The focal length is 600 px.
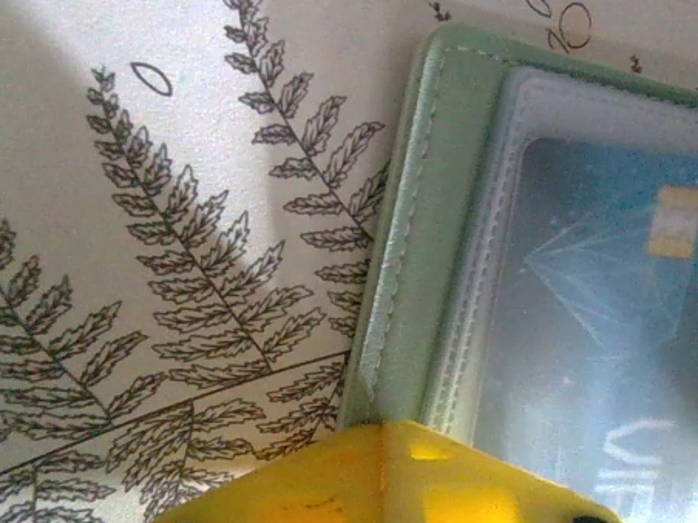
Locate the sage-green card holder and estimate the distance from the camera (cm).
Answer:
(414, 264), 8.8 cm

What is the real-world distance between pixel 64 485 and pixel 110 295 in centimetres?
2.5

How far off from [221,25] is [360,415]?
0.06 m

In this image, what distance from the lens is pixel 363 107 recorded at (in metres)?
0.08

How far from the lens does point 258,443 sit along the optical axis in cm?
8.9

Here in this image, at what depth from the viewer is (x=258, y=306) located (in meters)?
0.08

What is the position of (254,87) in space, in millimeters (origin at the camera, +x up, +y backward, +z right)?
(22, -76, -12)

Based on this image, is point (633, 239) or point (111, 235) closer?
point (111, 235)

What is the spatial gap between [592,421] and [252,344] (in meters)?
0.06

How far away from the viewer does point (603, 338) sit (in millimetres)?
98

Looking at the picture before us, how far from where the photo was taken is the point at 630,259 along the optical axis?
0.10 m

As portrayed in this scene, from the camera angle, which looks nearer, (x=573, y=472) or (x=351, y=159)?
(x=351, y=159)

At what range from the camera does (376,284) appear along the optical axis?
8.8 cm

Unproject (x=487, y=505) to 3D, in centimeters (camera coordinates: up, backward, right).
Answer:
(-2.9, -7.3, 1.7)

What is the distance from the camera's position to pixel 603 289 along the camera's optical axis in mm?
96

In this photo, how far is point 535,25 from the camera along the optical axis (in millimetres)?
93

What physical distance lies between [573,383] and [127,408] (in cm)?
6.8
